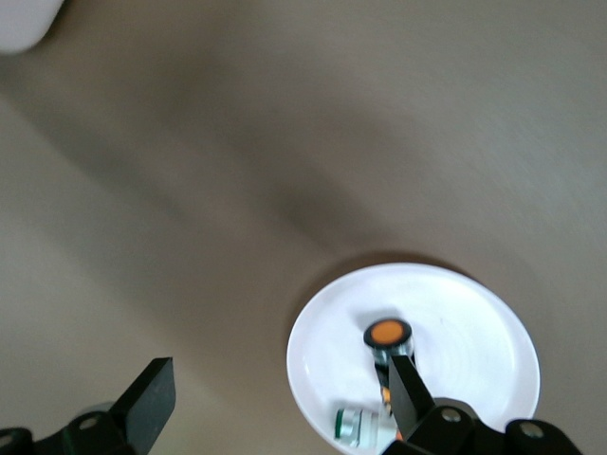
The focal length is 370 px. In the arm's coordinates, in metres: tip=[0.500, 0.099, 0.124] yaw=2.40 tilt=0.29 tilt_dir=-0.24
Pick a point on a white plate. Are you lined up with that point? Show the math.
White plate: at (475, 353)
Where the gripper would land: (331, 264)
Gap right in the image ≈ 0.109 m
Gap up in the image ≈ -0.060 m
Image right, in the arm's axes = (cos(yaw), sin(yaw)) = (cos(2.40), sin(2.40)) = (-0.737, 0.675)
Image up, in the arm's axes = (-sin(yaw), cos(yaw)) = (-0.675, -0.737)
Move = gap right × image right + gap up × image up = 0.109 × (-0.737, 0.675) + (-0.060) × (-0.675, -0.737) = (-0.040, 0.118) m
Target = tip + move = (0.500, 0.099) + (-0.040, 0.118) = (0.460, 0.217) m
Distance to move = √((-0.040)² + 0.118²) = 0.125 m
Lined up (within 0.02 m)? 0.125 ≥ 0.02, so no
